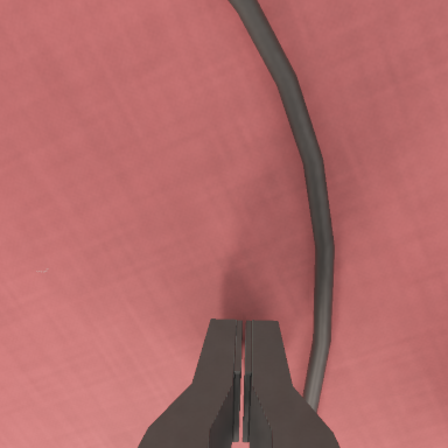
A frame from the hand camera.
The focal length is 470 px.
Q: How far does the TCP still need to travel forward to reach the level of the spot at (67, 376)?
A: Approx. 0.9 cm.
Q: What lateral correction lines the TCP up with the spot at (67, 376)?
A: Left: 5.9 cm.
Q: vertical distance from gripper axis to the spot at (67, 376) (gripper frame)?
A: Down: 1.6 cm.
